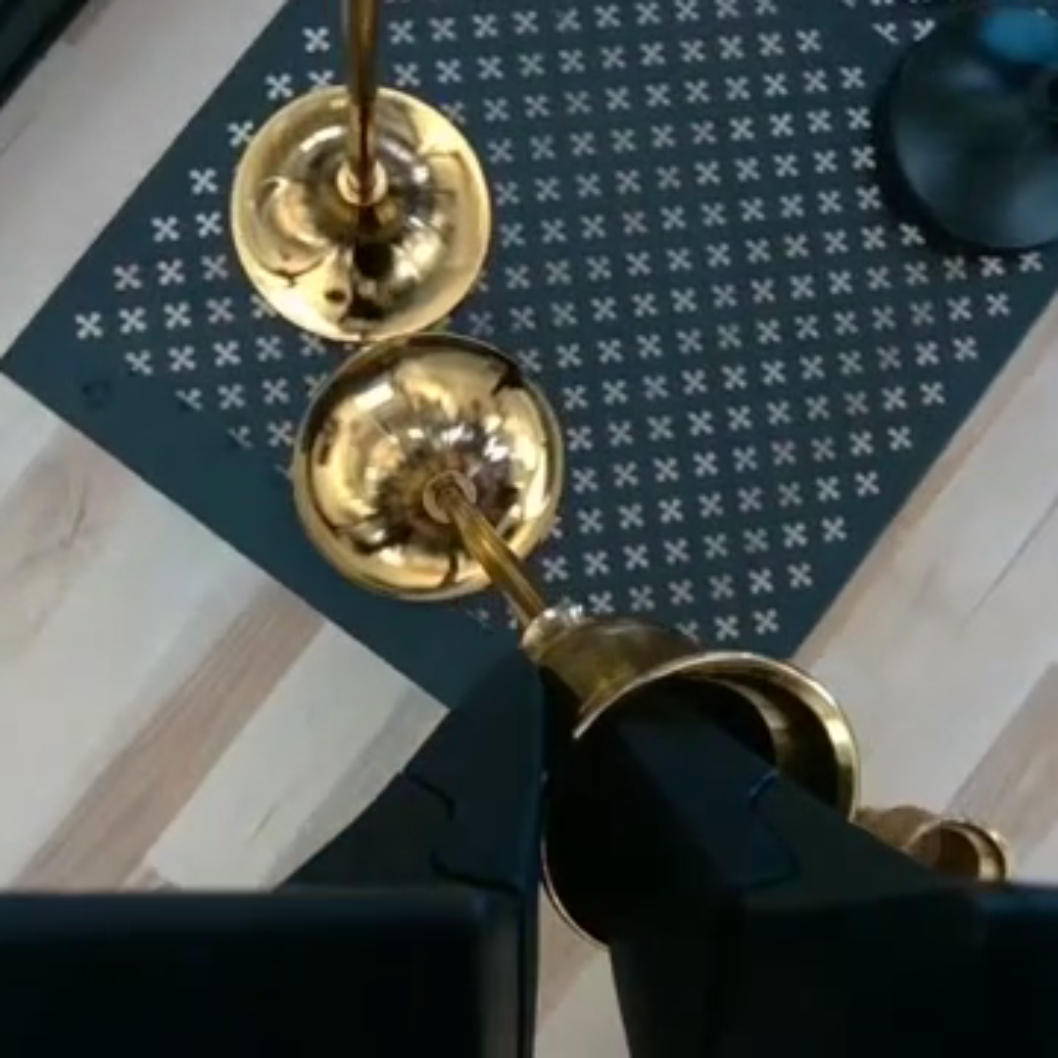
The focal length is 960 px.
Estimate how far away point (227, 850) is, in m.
0.39
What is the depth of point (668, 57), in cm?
26.1
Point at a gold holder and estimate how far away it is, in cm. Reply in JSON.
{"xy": [362, 189], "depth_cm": 22.4}
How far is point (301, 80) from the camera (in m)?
0.25
